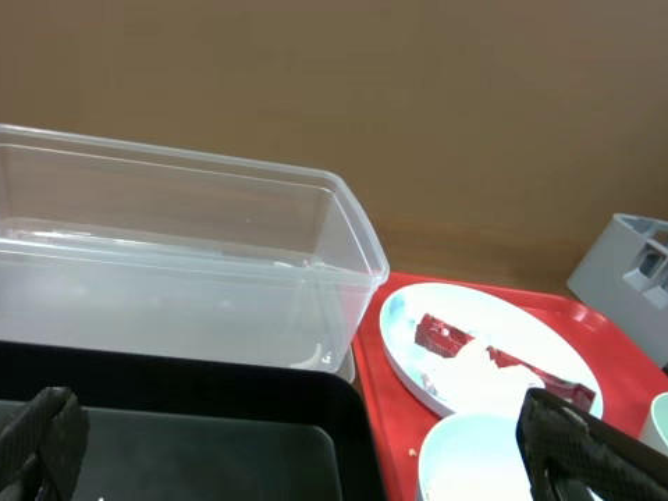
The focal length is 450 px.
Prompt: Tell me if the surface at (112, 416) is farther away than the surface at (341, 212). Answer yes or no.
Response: No.

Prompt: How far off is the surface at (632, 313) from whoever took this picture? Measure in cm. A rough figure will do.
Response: Approximately 49 cm.

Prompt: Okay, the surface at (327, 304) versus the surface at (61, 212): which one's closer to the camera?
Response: The surface at (327, 304).

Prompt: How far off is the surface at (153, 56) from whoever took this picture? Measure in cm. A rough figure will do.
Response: Approximately 50 cm.

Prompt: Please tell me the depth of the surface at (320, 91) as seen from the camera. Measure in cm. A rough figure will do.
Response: Approximately 55 cm.

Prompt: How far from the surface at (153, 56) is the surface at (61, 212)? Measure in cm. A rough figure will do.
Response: Approximately 22 cm.

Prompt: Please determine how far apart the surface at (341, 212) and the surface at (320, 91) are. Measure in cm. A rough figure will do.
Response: Approximately 23 cm.

